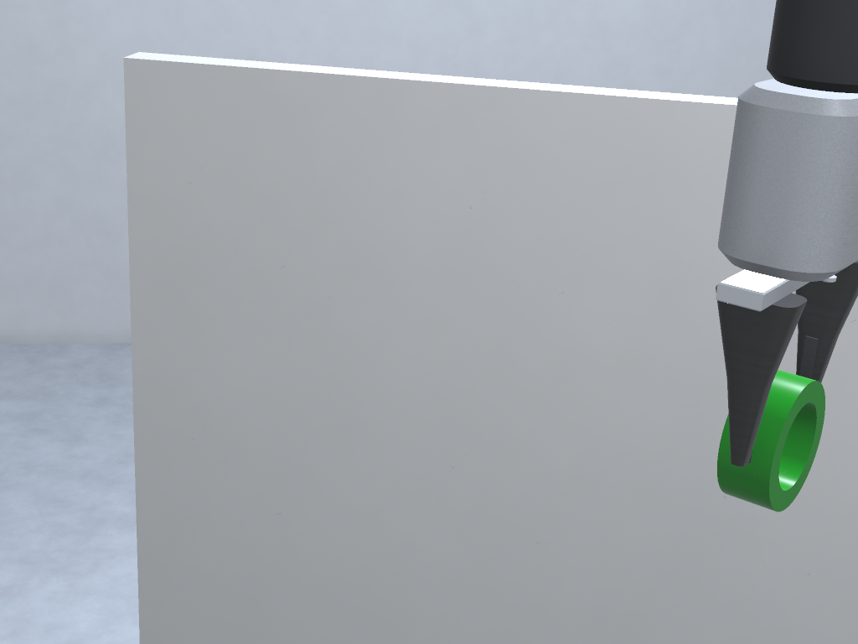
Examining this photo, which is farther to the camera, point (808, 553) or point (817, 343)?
point (808, 553)

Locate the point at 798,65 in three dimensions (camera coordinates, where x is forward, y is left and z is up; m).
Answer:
(0.380, -0.113, 0.078)

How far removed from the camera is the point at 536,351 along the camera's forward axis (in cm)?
58.9

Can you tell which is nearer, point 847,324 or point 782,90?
point 782,90

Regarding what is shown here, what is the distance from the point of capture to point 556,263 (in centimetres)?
57.3

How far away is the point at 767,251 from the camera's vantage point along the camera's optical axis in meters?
0.384

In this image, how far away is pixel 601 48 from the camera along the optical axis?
2.840m

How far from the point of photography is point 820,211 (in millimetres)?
374

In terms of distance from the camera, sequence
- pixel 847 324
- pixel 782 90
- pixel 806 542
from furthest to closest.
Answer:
pixel 806 542, pixel 847 324, pixel 782 90

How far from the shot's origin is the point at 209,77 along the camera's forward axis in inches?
22.27

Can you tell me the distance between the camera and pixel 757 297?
0.375m

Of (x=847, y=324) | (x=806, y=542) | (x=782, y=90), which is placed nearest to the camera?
(x=782, y=90)

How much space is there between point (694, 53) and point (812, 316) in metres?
2.557

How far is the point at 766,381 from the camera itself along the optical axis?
1.301ft

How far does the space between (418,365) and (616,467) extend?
0.108 metres

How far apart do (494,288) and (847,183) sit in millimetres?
230

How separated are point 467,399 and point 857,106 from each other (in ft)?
0.908

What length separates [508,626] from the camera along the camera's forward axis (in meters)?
0.641

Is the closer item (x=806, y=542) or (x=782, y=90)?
(x=782, y=90)

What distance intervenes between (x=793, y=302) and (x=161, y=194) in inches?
12.48

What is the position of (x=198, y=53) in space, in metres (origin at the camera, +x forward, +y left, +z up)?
(2.702, 0.500, 0.582)

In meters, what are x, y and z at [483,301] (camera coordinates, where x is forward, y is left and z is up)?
(0.584, -0.025, 0.010)
